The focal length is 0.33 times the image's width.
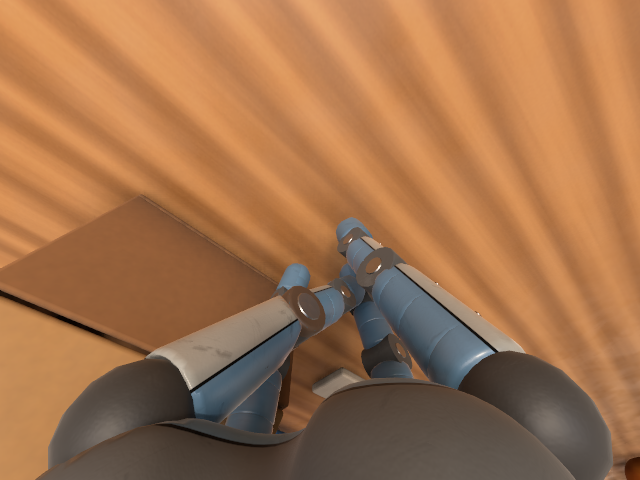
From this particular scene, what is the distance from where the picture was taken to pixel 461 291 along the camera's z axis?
235mm

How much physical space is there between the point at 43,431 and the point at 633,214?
39.7 centimetres

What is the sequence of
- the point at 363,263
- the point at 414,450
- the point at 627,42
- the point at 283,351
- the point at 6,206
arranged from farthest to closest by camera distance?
1. the point at 6,206
2. the point at 627,42
3. the point at 363,263
4. the point at 283,351
5. the point at 414,450

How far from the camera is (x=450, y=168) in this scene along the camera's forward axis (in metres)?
0.172

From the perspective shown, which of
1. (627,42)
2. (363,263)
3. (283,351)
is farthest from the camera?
(627,42)

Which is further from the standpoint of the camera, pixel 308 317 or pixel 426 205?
pixel 426 205

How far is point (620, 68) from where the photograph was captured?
0.465 feet

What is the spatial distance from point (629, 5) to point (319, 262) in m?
0.242

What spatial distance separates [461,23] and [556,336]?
341mm

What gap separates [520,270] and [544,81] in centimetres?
15.8

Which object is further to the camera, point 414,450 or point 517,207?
point 517,207

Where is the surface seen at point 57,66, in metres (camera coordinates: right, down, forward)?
(-0.156, -0.103, 0.138)

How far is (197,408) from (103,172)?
19.9 cm

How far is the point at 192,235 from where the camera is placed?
18.7 centimetres

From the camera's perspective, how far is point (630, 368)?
0.311m

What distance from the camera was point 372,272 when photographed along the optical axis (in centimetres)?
9.9

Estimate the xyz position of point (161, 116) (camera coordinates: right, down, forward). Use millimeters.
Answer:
(-104, -81, 152)

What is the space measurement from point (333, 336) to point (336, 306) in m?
0.170

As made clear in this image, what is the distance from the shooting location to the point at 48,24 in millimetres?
128

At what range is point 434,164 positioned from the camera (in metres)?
0.170

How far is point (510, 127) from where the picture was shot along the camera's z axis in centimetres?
15.8

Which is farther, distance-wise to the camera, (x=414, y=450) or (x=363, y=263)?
(x=363, y=263)

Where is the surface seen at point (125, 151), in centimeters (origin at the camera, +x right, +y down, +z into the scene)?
(-13.6, -6.2, 16.3)
